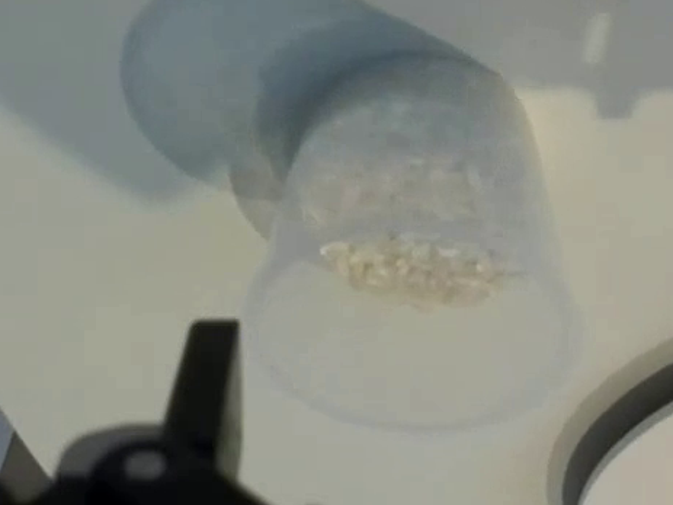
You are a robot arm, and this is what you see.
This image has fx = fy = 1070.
### how far away is the cup located at (317, 354) from the camera in this shot
Approximately 234mm.

### Tell me the distance between the camera and the spot at (252, 370).
That's 344mm.

### What's the z-distance of the spot at (87, 403) from the camera?
Looks like 370mm.

### For the log: distance between the cup located at (317, 354) and the spot at (87, 403)?
About 162mm, straight-line.

### is the spot at (340, 323) more distant from the lens than the spot at (208, 198)
True or false?
false

### how far away is the spot at (294, 312) from the camera in this shot
The camera is 229mm from the spot at (294, 312).

### Work out how much farther the spot at (592, 389) lies from the camera than the spot at (464, 255) does.
116mm.

### Report the point-to-point distance between the spot at (294, 312) and the spot at (208, 198).
73mm or so.

